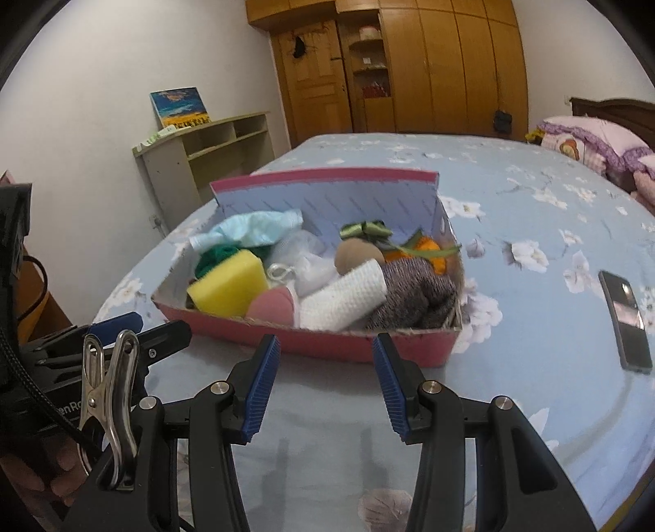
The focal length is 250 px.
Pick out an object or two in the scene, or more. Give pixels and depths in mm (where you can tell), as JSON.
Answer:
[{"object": "red cardboard box", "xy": [327, 348], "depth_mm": 177}, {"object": "pale blue cloth", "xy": [254, 227], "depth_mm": 251}, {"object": "yellow sponge", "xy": [229, 282], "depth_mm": 198}, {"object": "pink puff", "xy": [272, 307], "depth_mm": 201}, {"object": "black phone", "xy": [626, 321]}, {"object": "grey knit", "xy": [414, 293], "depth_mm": 157}]

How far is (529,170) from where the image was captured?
1.783 ft

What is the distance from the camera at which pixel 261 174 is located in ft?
0.884

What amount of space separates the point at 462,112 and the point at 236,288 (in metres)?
2.941

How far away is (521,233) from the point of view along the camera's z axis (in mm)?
269

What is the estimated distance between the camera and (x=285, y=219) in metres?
0.266

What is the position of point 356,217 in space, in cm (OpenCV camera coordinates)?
(3.3, -6.8, 28.9)

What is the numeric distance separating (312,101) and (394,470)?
141.22 inches

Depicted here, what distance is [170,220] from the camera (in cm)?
136.1

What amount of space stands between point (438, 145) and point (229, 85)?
2126 mm

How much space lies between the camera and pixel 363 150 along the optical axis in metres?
0.767

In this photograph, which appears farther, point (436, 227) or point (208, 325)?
point (436, 227)

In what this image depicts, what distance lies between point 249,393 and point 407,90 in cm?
292.2

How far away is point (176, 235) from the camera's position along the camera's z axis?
1.371ft

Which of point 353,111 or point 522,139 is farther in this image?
point 353,111

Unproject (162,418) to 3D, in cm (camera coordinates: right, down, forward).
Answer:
(-5.5, 4.8, 6.0)

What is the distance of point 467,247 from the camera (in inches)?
10.06

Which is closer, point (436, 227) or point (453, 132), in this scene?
point (436, 227)
